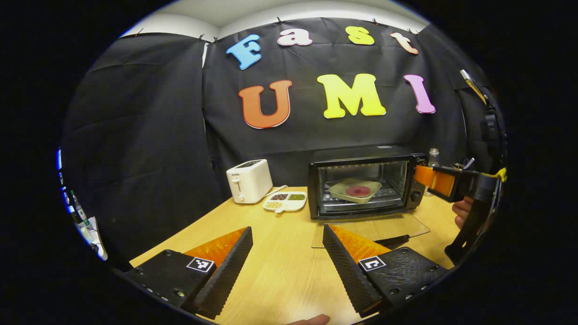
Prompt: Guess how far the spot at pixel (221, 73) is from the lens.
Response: 77.1 centimeters

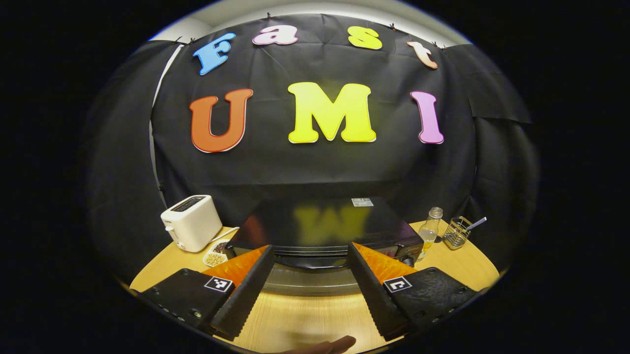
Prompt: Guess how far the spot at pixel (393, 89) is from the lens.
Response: 50.2 centimeters

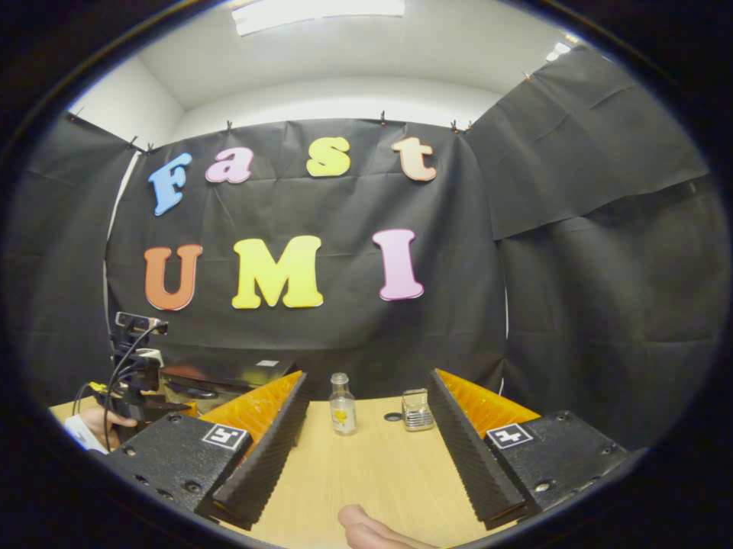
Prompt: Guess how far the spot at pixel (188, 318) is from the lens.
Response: 78.6 centimeters

